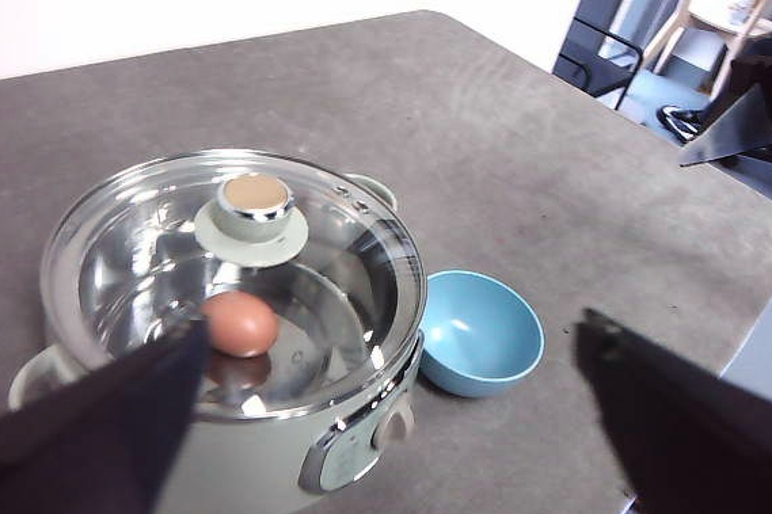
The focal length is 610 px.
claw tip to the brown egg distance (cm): 33.0
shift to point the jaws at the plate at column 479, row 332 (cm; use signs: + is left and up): -7.7, -23.2
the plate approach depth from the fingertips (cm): 37.0
